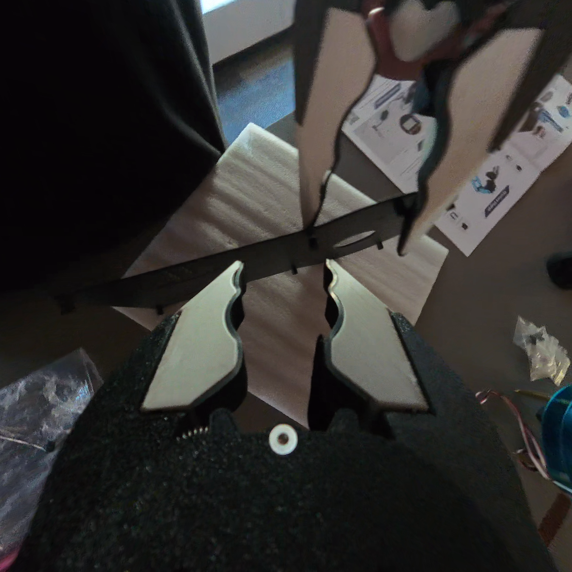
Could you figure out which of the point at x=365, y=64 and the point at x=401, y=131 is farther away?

point at x=401, y=131

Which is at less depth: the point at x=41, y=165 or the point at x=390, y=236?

point at x=41, y=165

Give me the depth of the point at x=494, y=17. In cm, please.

9.4

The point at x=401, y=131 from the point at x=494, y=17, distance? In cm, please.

30.0

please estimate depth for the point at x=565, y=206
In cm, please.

37.1

